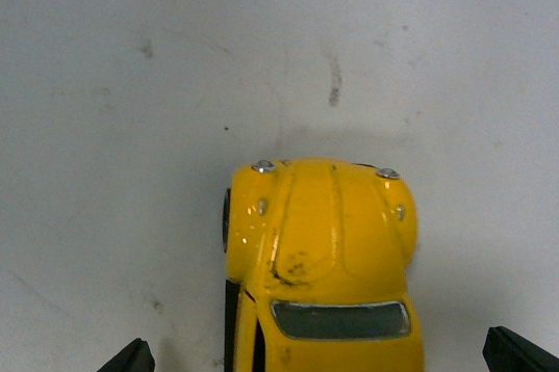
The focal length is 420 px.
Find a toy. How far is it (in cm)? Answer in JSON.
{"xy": [328, 339], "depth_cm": 8.1}
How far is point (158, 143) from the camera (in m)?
0.116
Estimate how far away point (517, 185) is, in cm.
14.0
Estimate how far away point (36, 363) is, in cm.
10.8
